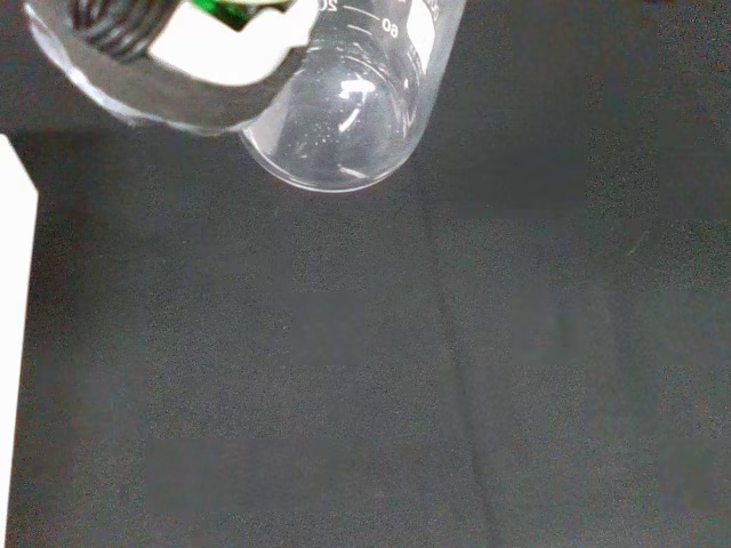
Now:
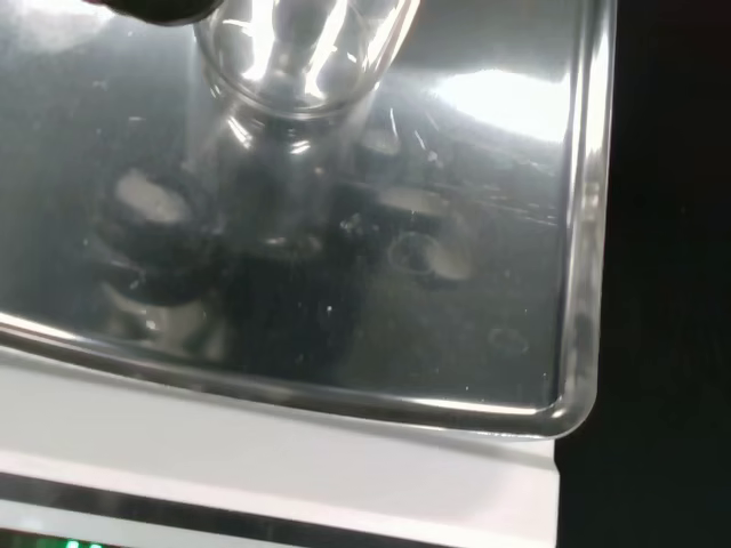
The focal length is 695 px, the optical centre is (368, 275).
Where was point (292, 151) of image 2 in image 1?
out of view
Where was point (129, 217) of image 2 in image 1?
out of view
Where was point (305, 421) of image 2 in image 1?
out of view
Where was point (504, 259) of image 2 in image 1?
out of view
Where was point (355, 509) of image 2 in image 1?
out of view
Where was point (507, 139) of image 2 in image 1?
out of view
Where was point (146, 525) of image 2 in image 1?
out of view
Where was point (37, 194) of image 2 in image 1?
out of view
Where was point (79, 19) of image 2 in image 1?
out of view
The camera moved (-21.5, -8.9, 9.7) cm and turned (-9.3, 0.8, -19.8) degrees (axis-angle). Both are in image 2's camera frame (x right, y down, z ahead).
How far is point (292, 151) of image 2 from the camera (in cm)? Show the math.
Match in image 1: out of view, so can't triangulate
Estimated depth ≈ 17.0 cm
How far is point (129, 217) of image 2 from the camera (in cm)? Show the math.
Match in image 1: out of view, so can't triangulate
Estimated depth ≈ 15.6 cm
